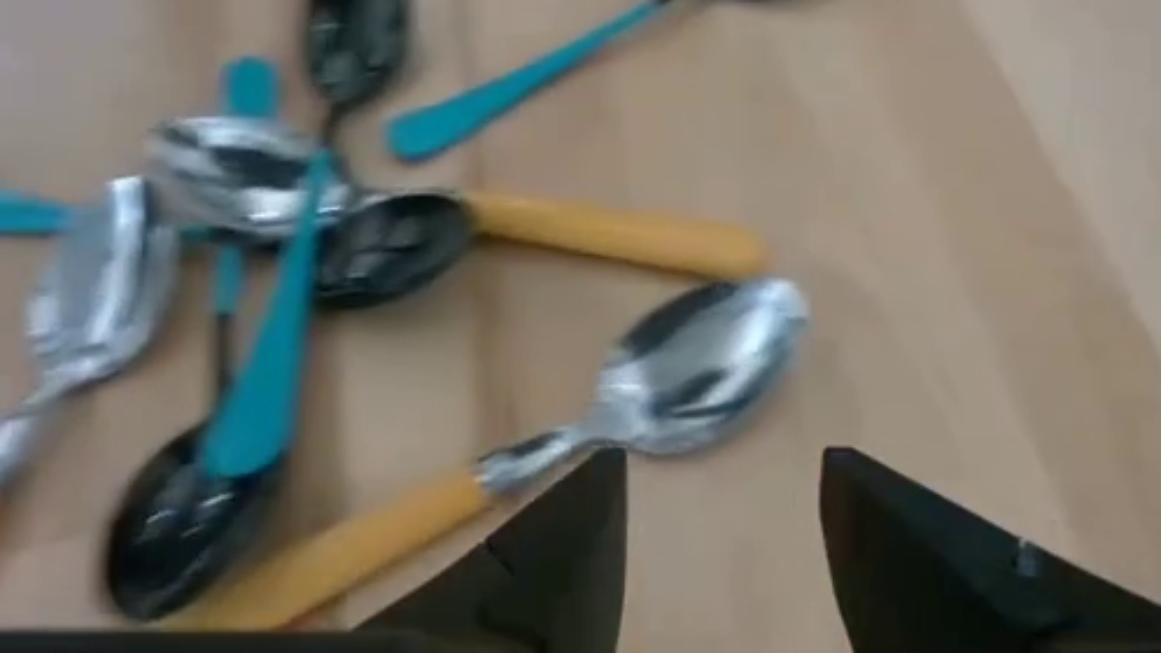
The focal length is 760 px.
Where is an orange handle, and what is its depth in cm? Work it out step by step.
Pixel: (343, 556)
Opposite edges: (314, 538), (343, 591)
Size in pixels = sqrt((343 - 314)^2 + (591 - 538)^2) = 60 px
Physical size: about 1.5 cm
Distance from the camera = focal length * physical size / size in pixels = 760 * 1.5 / 60 = 19.0 cm
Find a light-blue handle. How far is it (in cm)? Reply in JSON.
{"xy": [425, 131], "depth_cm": 25.7}
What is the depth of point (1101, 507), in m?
0.197
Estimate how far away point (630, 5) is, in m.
0.286
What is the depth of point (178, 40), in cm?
28.4
